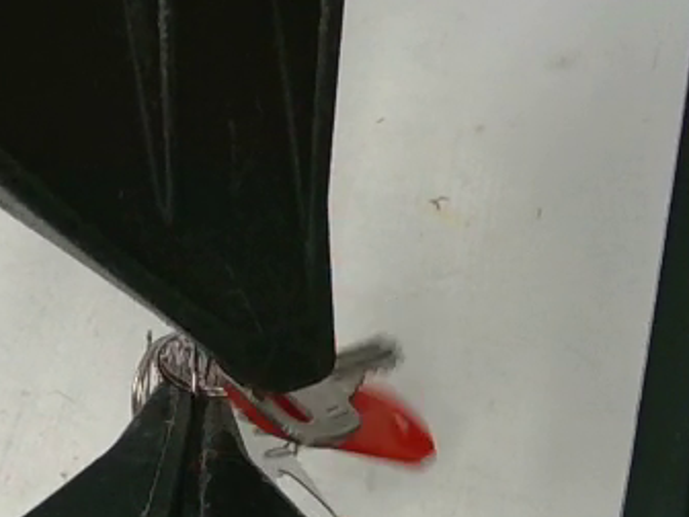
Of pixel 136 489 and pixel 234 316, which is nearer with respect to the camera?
pixel 136 489

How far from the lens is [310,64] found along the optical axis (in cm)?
10.9

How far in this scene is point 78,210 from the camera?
9.6 centimetres

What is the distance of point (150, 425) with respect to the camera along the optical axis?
4.48 inches

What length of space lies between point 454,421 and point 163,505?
31.1 cm

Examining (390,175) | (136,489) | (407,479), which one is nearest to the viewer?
(136,489)

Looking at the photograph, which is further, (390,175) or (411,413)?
(390,175)

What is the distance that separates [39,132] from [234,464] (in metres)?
0.047

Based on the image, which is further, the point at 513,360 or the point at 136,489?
the point at 513,360

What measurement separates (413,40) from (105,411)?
0.270 m

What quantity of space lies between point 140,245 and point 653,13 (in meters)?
0.409

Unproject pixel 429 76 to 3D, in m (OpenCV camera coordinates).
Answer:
(0.045, -0.099, 0.463)

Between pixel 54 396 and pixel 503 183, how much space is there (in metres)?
0.268

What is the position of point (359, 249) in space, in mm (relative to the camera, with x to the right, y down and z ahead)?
(7, -4, 430)

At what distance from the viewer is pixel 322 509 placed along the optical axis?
14.98 inches

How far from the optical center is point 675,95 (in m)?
0.427

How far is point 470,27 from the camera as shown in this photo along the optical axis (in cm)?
47.0

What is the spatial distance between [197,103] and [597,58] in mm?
381

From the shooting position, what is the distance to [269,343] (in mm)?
118

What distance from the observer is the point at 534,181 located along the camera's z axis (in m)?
0.425

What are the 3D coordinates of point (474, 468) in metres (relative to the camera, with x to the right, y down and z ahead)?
(0.058, 0.096, 0.374)

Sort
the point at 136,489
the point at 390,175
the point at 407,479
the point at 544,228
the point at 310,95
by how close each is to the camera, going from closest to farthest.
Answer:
the point at 136,489 → the point at 310,95 → the point at 407,479 → the point at 544,228 → the point at 390,175

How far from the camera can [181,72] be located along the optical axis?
3.97 inches
